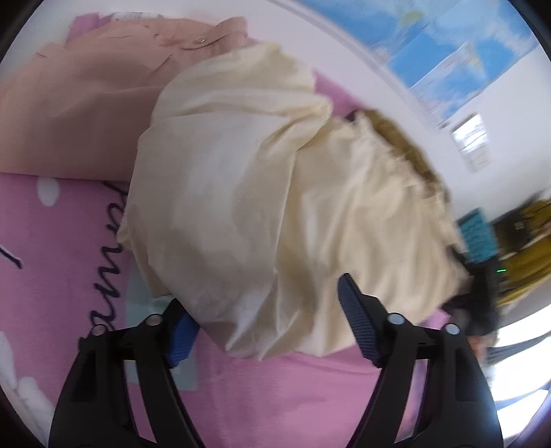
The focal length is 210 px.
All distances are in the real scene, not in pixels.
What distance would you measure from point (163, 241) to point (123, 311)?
84mm

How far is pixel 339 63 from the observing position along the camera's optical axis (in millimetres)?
267

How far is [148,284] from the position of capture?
8.9cm

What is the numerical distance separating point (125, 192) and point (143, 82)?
0.343ft

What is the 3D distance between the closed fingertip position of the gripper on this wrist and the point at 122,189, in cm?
14.0

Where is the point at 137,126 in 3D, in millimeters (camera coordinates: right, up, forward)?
(-104, 71, 120)

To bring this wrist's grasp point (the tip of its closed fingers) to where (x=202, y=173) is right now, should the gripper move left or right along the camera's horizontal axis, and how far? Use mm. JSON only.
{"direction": "left", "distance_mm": 33}

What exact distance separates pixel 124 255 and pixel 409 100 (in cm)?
49.6

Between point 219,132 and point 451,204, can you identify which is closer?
point 219,132

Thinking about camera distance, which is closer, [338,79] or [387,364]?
[387,364]

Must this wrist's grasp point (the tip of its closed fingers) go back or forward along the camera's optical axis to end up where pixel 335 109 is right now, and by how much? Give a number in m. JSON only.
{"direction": "forward", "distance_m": 0.202}

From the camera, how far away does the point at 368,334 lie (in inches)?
2.76

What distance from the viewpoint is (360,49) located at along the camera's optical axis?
0.778 feet

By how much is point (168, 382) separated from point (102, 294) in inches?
4.33

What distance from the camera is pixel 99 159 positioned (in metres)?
0.113

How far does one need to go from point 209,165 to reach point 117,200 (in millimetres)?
105

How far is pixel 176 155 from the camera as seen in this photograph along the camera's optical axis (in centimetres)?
8.5

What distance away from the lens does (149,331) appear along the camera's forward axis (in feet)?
0.200

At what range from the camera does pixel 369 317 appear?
74mm

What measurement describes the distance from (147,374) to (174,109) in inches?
4.53

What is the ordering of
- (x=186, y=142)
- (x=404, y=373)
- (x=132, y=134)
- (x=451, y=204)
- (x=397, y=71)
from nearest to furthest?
(x=404, y=373) → (x=186, y=142) → (x=132, y=134) → (x=397, y=71) → (x=451, y=204)

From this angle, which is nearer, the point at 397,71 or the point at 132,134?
the point at 132,134

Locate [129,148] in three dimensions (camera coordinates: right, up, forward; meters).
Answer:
(-0.110, 0.055, 0.123)

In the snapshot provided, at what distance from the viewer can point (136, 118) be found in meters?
0.118

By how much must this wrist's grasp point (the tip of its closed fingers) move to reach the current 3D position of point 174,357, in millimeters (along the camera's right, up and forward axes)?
(-37, -15, -71)

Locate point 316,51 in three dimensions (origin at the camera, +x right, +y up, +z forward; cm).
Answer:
(6.3, 27.2, 25.1)

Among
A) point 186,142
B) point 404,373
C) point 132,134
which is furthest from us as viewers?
point 132,134
